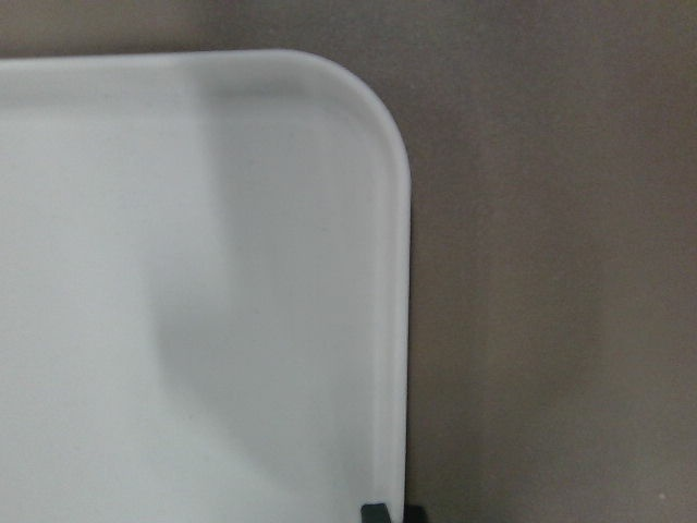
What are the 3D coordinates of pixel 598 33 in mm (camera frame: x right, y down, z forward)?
(64, -59, 130)

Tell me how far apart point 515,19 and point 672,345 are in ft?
0.322

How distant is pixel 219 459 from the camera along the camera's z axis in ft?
0.503

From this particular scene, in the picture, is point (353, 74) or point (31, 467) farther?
point (31, 467)

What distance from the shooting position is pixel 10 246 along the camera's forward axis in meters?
0.149

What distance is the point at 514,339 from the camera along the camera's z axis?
0.468 ft

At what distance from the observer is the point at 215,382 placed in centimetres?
15.0

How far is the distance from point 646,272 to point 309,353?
3.76 inches

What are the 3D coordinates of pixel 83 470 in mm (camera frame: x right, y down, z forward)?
(-84, 66, 158)

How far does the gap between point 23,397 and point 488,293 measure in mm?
145

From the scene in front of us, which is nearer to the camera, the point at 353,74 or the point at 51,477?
the point at 353,74

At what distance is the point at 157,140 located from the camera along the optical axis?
14.1cm

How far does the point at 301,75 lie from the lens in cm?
13.5

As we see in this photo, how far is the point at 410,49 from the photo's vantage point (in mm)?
135

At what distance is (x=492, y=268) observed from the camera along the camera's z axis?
141 mm

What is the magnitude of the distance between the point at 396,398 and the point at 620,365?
6.3cm

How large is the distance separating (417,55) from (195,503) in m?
0.148

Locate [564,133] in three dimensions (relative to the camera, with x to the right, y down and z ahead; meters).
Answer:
(0.057, -0.034, 0.134)

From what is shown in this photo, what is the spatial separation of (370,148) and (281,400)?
0.077 meters

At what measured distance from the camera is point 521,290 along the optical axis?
14.1 centimetres
